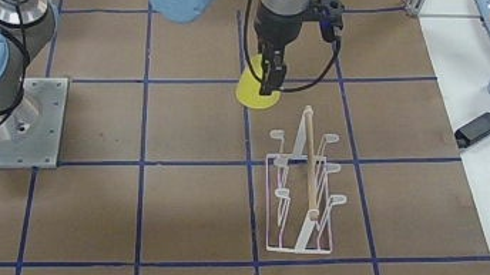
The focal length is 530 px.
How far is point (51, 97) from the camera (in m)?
1.26
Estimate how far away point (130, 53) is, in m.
1.35
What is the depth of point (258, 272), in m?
1.05
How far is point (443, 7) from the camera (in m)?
1.52
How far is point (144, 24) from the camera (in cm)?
139.5
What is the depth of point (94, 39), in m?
1.36
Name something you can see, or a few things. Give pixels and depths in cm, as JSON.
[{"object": "black power adapter", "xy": [465, 136], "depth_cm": 127.6}, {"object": "white wire cup rack", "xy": [296, 181], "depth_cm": 114.6}]
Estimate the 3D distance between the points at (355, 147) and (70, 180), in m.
0.65
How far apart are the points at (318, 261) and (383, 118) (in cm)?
40.2
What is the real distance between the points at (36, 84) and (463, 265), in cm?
103.2
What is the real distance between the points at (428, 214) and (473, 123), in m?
0.35
